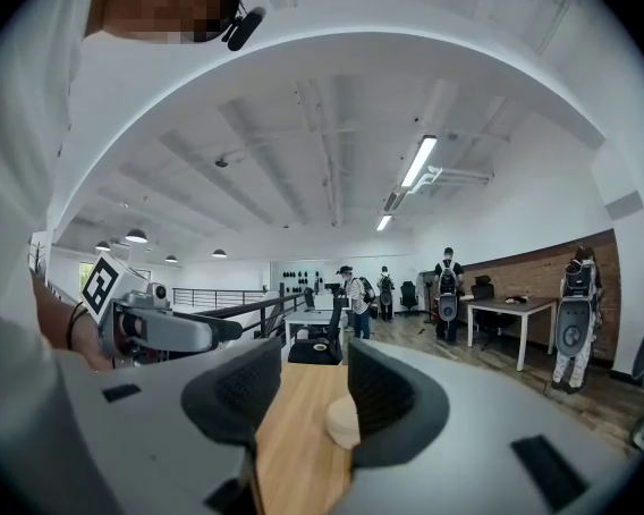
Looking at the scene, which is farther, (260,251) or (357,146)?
(260,251)

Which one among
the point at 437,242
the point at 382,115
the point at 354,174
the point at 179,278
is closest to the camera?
the point at 382,115

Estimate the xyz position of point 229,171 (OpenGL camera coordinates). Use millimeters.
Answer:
(-2091, 1962, -3353)

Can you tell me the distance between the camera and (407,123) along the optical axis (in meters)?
2.015

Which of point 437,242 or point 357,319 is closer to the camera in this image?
point 357,319

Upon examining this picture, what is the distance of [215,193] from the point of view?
12.902 feet

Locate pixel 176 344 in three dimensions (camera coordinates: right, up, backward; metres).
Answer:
(-0.136, -0.082, -0.120)

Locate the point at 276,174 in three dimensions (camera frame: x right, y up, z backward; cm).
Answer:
(-102.4, 188.8, -355.4)

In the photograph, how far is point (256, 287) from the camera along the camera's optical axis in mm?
5215

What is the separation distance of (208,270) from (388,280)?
5917mm

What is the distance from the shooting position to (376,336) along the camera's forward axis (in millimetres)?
3513

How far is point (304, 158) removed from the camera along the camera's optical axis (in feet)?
10.030

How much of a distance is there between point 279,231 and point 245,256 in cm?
142.9

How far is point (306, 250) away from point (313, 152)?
3.177 m

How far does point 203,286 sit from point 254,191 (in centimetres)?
365.9

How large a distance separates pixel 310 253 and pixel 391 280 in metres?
2.684

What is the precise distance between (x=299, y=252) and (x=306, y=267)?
0.530 m

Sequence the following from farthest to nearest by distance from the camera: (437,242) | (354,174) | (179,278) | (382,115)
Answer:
1. (179,278)
2. (437,242)
3. (354,174)
4. (382,115)

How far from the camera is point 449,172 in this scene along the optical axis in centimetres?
223.5

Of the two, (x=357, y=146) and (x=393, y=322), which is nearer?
(x=357, y=146)

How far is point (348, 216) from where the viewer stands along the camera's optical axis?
566.2 centimetres

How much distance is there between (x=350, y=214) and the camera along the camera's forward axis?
5584 millimetres

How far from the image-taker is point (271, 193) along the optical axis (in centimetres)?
438.0
